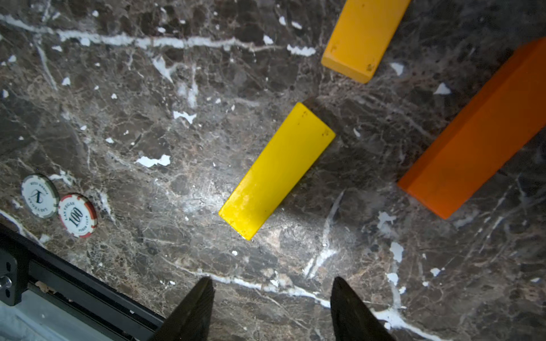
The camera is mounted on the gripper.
> How far off is the surface at <256, 132> from whoever took this picture?
(A) 29.2 cm
(B) 62.7 cm
(C) 13.6 cm
(D) 6.3 cm
(C) 13.6 cm
> Which is farther away in this picture, the surface at <421, 65> or the surface at <72, 62>?
(A) the surface at <72, 62>
(B) the surface at <421, 65>
(A) the surface at <72, 62>
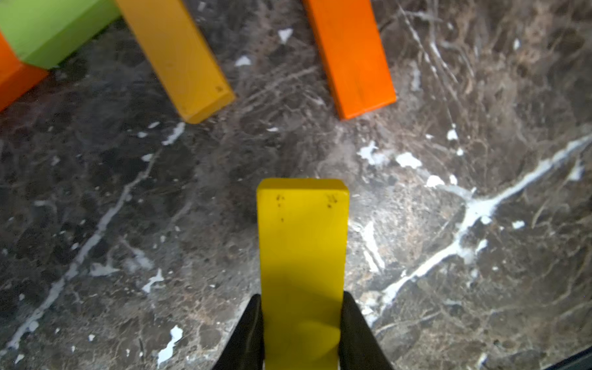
> How far off is the surface at <296, 205> from whoever took this picture?
(A) 14.9 cm
(B) 7.1 cm
(B) 7.1 cm
